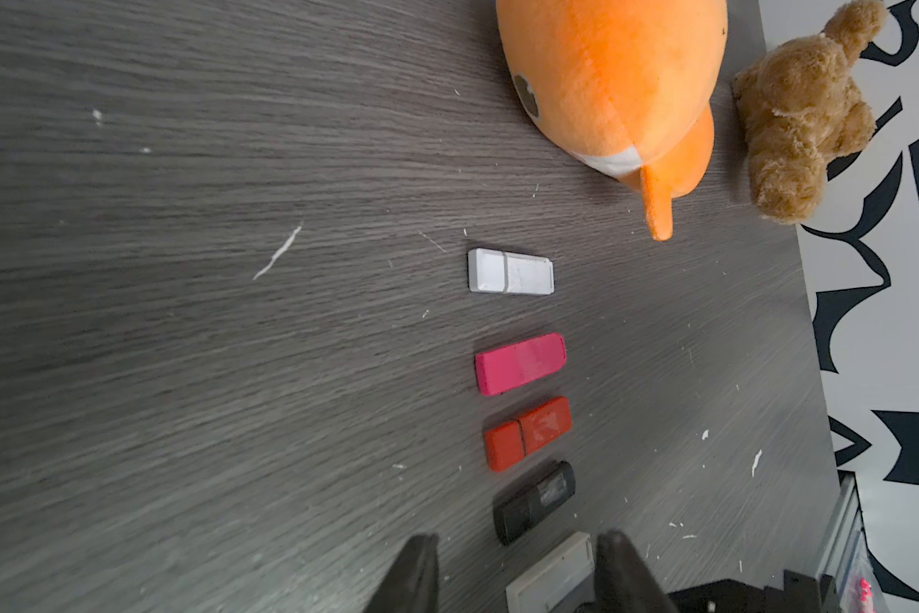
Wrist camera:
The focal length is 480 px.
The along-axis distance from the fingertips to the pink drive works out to five inches.
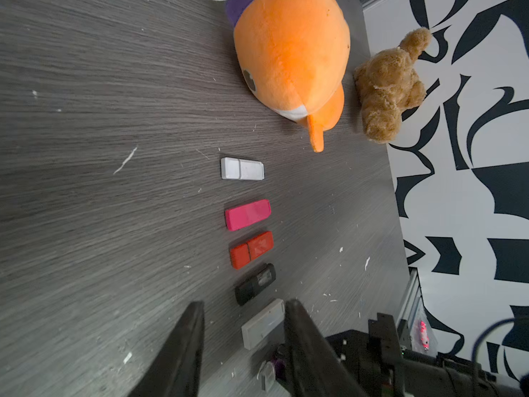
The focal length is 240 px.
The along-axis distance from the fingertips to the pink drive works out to five inches.
